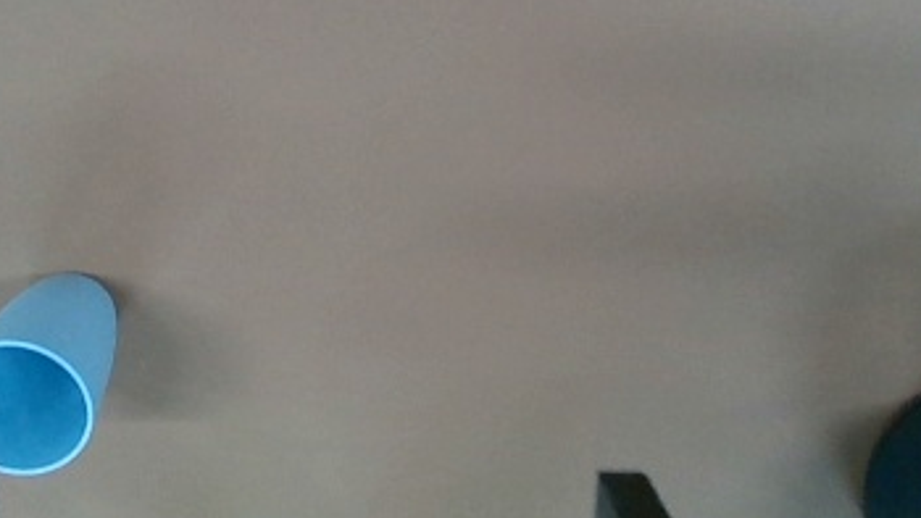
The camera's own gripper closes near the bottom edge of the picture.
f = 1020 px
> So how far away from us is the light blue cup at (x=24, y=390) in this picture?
approx. 57 cm
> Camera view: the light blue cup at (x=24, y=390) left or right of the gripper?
left
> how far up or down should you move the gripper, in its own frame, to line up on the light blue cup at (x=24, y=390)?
13 cm down
